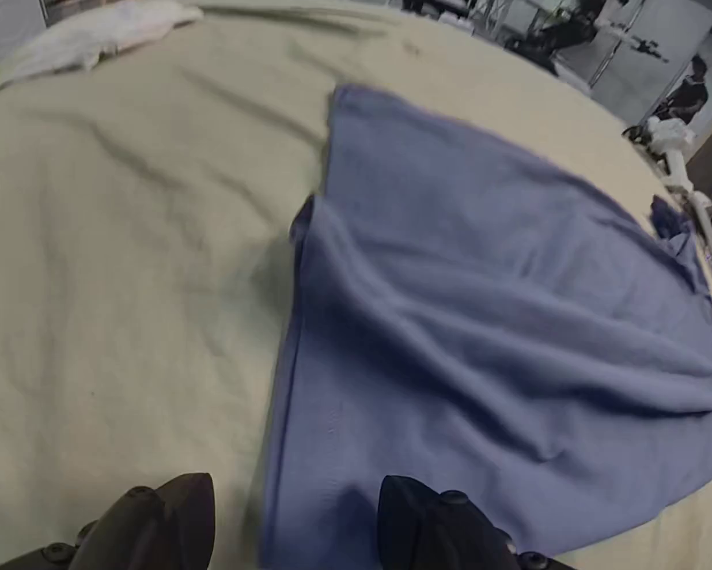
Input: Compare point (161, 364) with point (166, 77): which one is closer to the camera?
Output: Going with point (161, 364).
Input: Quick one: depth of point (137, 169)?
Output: Somewhere near 0.164 meters.
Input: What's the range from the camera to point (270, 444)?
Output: Somewhere near 0.108 meters.
